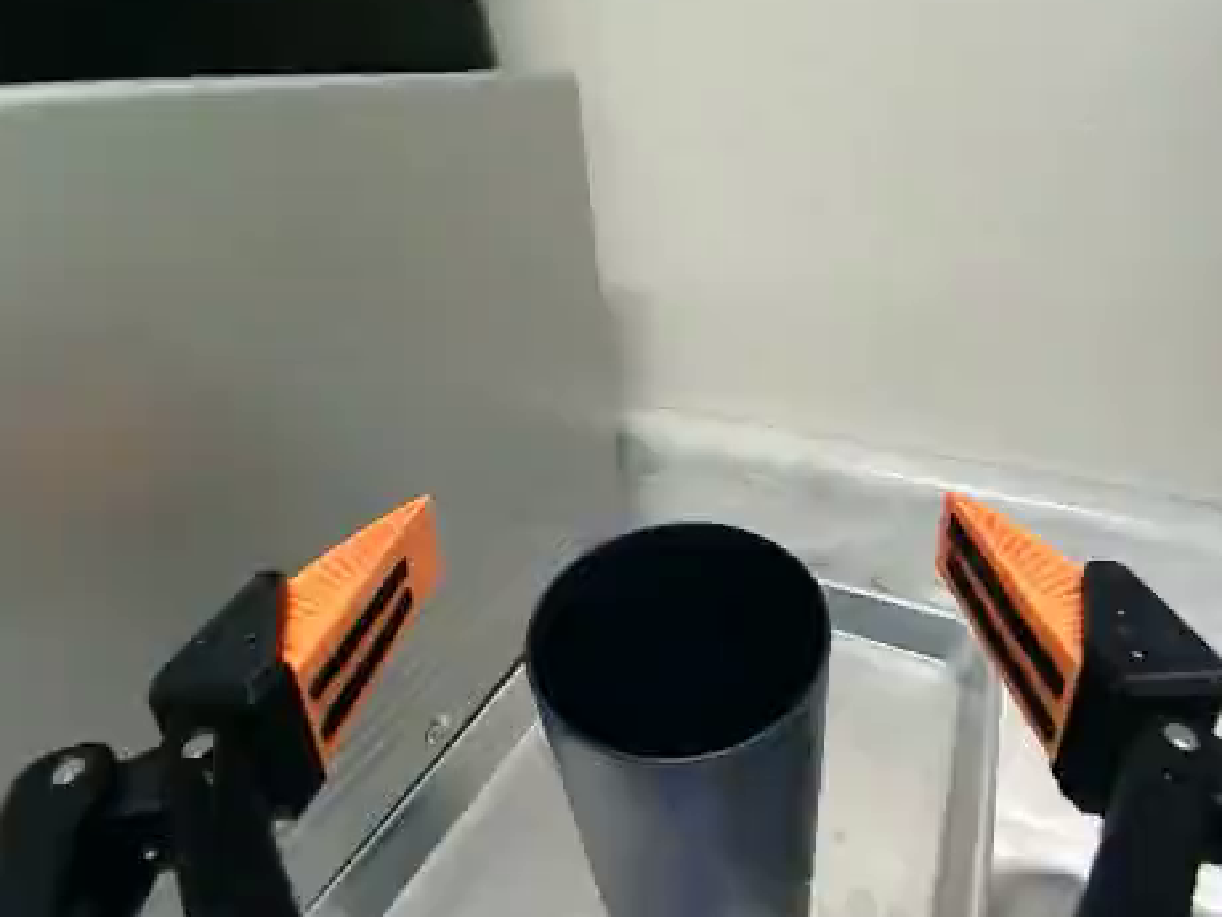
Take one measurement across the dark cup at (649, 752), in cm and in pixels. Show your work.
Real size ≈ 7.1 cm
Edges: (553, 752), (822, 752)
Size in the image = 822 - 553 = 269 px
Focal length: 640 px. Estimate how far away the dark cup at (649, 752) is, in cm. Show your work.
Depth = focal length · real size / size in the image = 640 · 7.1 / 269 = 16.9 cm
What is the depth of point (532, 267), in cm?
31.2
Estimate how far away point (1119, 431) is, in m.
0.34
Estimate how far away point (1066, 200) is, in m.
0.31
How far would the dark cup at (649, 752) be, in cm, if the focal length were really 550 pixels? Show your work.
Depth = focal length · real size / size in the image = 550 · 7.1 / 269 = 14.5 cm
